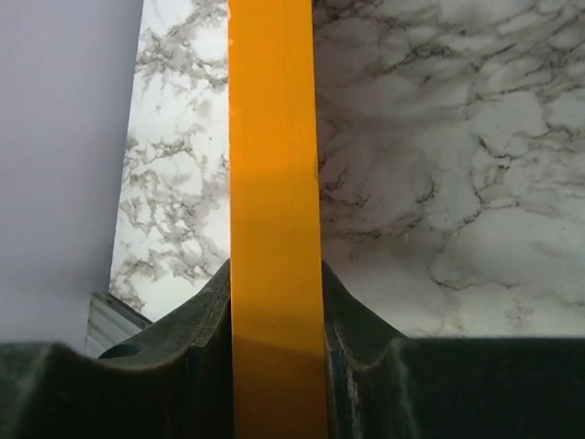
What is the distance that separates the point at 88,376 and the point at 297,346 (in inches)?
2.23

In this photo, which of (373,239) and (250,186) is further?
(373,239)

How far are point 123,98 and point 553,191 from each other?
630 millimetres

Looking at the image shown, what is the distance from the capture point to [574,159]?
234 mm

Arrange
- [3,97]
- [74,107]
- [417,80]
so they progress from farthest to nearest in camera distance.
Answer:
[74,107], [3,97], [417,80]

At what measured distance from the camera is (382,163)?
322mm

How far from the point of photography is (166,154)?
1.810 ft

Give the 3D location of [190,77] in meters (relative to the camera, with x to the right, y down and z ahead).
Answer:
(-0.125, -0.173, 0.520)

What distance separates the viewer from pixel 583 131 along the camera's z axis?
23.2cm

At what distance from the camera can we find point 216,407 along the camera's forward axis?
3.42 inches

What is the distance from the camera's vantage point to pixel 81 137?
0.644 metres

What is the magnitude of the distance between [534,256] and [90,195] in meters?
0.622

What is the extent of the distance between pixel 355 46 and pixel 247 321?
30.6cm

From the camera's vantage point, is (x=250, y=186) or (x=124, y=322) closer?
(x=250, y=186)

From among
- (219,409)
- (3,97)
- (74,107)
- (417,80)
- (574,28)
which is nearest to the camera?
(219,409)

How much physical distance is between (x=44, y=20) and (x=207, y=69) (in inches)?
11.18

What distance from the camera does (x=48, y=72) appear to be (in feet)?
1.976

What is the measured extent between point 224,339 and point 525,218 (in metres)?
0.221

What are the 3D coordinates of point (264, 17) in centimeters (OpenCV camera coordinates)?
(-0.7, -4.7, 9.8)

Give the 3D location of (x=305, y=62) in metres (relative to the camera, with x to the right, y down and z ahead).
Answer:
(0.003, -0.036, 0.096)

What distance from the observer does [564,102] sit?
0.238 m

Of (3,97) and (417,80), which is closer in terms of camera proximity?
(417,80)

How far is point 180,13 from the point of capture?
54.5 cm
